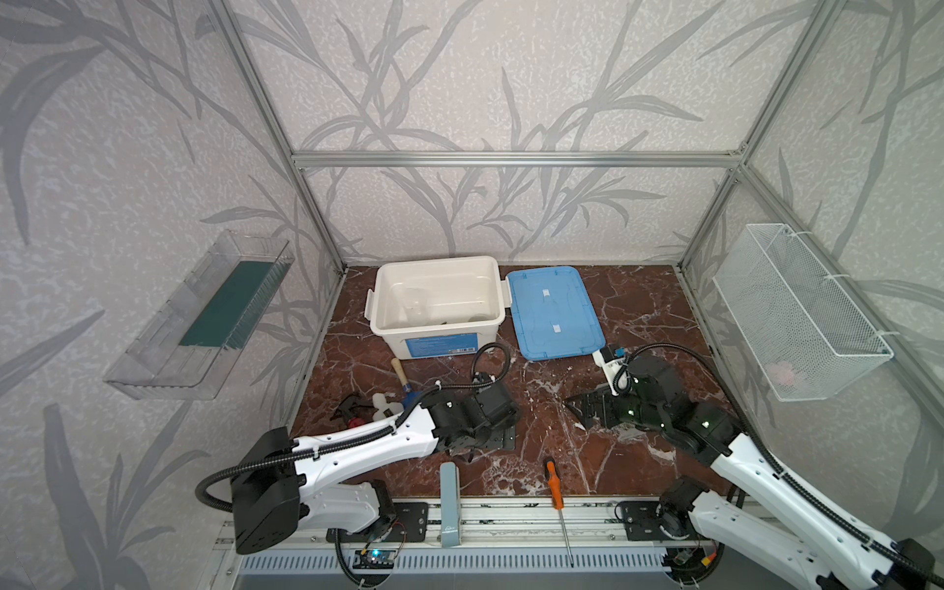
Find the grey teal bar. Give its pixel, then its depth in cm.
(450, 473), 76.1 cm
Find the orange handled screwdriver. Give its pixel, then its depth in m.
(552, 470), 0.793 m
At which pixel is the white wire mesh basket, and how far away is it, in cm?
(817, 345), 62.4 cm
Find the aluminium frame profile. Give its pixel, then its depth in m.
(304, 159), 0.957 m
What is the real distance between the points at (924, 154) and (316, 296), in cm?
139.4
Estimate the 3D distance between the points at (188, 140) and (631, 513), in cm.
113.9
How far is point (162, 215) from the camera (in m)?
0.618
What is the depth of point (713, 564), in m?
0.703
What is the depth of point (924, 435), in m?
0.585
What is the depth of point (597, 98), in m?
0.873
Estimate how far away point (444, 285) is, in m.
1.056
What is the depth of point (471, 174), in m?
1.030
